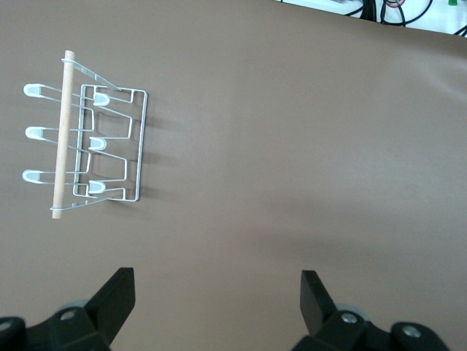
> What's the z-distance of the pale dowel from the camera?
Depth: 413 millimeters.
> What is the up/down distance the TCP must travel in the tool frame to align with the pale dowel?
Around 201 millimeters up, I think.
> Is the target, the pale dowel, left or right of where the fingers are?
Left, judging by the image.
